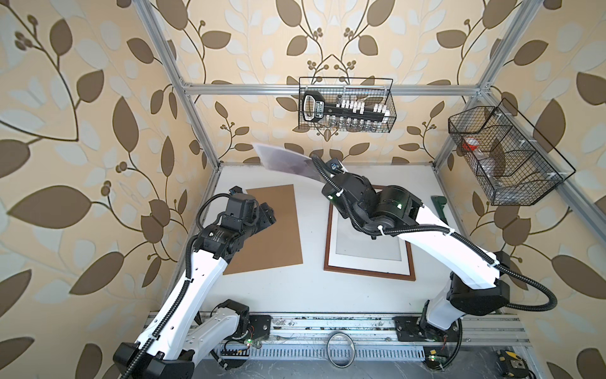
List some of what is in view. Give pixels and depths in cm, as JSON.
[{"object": "black socket set holder", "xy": [315, 107], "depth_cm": 86.2}]
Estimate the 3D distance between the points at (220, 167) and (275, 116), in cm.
44.6
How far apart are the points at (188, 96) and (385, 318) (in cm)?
112.4
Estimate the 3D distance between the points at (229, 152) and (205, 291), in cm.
87.9
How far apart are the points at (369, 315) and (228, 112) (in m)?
0.98
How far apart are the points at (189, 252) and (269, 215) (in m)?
0.26
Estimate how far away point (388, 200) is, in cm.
40.9
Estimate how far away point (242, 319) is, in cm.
66.4
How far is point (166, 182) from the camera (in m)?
0.87
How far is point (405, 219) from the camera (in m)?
0.39
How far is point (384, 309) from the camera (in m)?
0.80
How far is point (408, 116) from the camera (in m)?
1.04
